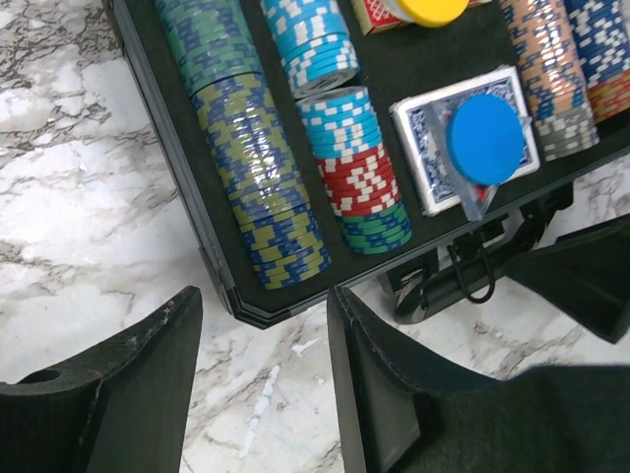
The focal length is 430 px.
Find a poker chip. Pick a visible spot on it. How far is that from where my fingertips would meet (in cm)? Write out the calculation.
Where the fingertips would meet: at (266, 295), depth ≈ 14.9 cm
Poker chip: at (204, 24), depth ≈ 19.3 cm
Ahead = object depth - fingertip depth = 19.3 - 14.9 = 4.4 cm
Right of the fingertips ≈ -3.1 cm
Down from the fingertips ≈ -11.8 cm
Straight-line distance = √(ahead² + right² + down²) = √(4.4² + (-3.1)² + (-11.8)²) = 13.0 cm
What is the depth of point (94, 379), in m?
0.070
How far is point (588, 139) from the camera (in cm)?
26.7
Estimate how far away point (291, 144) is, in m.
0.218
